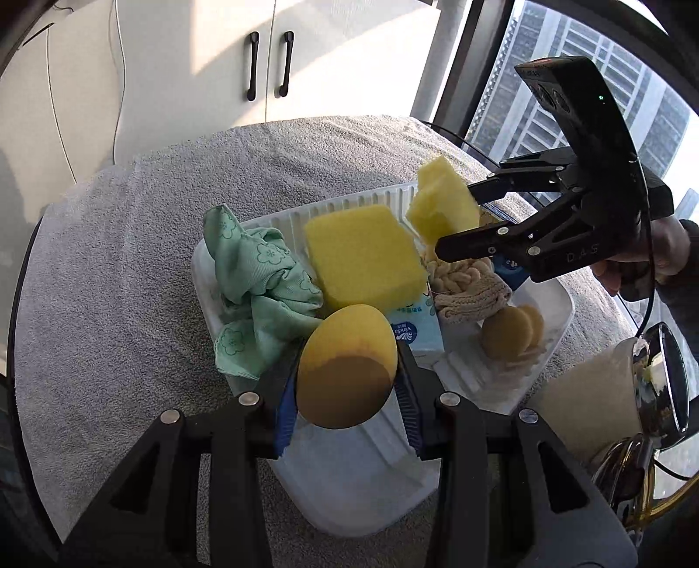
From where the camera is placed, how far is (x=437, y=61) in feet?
1.571

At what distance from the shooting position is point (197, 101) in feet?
1.060

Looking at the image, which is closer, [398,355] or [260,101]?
[398,355]

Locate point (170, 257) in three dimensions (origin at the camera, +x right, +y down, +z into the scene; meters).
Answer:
(-0.142, -0.018, 0.182)

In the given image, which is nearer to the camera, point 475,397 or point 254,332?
point 254,332

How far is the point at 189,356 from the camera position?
0.464 feet

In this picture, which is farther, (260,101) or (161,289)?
(260,101)

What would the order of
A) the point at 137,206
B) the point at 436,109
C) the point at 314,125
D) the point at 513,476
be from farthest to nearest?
the point at 436,109 > the point at 314,125 > the point at 137,206 > the point at 513,476

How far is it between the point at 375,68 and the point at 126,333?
61.2cm

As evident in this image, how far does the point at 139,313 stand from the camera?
14.9 centimetres

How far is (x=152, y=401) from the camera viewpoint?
11.9cm

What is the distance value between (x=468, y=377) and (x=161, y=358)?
20.5 cm

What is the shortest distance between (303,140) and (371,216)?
233 millimetres

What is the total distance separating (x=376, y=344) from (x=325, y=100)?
1.750 feet

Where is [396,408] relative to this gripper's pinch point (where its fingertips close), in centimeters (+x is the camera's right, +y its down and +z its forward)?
(3.0, 4.3, 1.6)

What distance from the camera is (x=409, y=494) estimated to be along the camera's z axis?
94 millimetres

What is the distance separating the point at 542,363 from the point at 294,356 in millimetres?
165

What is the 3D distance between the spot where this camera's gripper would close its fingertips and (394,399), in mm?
52

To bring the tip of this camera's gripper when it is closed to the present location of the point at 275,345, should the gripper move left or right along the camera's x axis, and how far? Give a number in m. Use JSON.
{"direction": "left", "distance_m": 0.031}

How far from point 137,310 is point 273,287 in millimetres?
123

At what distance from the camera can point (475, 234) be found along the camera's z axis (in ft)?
0.493

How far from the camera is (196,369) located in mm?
138

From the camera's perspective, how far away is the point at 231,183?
9.83 inches

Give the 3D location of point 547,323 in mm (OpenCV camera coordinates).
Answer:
(191, 42, 202)

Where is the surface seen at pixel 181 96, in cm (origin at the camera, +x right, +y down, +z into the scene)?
(-26.8, -29.5, 29.9)

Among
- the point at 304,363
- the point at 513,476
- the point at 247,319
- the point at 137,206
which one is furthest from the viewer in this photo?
the point at 137,206

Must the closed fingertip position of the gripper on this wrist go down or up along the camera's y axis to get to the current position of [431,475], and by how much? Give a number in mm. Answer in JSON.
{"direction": "down", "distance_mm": 61}
